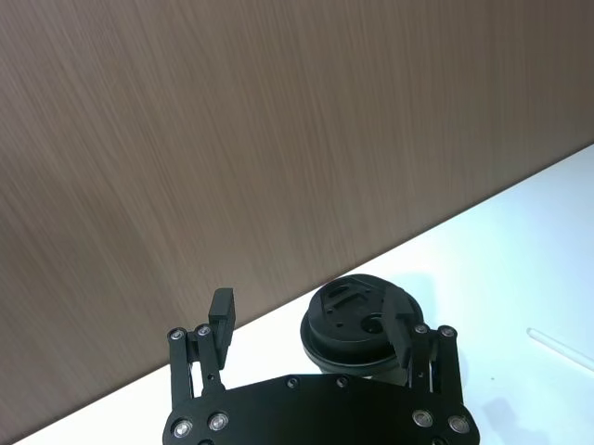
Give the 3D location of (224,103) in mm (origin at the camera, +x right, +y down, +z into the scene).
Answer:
(-73, -123, 370)

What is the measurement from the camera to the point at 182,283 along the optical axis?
406 millimetres

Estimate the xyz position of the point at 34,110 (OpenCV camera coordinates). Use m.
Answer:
(-0.221, -0.096, 0.306)

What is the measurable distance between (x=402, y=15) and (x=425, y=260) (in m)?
0.30

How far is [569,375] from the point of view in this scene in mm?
286

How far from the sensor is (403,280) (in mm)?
444

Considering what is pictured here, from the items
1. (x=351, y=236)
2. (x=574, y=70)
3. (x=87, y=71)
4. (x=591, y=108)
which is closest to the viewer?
(x=87, y=71)

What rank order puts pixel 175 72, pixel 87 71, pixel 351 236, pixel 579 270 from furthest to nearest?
pixel 351 236 > pixel 579 270 > pixel 175 72 > pixel 87 71

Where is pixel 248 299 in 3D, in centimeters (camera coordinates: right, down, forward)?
(-5.8, 9.2, 44.7)

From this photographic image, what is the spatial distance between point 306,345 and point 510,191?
478 mm

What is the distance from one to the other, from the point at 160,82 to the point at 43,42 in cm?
9.2

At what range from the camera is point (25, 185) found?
319 millimetres

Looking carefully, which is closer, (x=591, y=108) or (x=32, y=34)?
(x=32, y=34)

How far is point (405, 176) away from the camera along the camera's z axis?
0.50m

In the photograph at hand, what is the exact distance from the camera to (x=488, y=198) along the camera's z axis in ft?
1.86

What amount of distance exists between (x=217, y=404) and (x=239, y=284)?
31.9cm

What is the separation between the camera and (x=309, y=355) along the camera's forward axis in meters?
0.25

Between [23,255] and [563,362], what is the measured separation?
48.0 cm

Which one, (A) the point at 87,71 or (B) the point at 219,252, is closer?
(A) the point at 87,71

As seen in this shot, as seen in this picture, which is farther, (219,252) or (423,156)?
(423,156)

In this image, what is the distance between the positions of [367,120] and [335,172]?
75 millimetres

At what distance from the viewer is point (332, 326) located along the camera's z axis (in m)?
0.25

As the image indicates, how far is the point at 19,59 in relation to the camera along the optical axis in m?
0.29
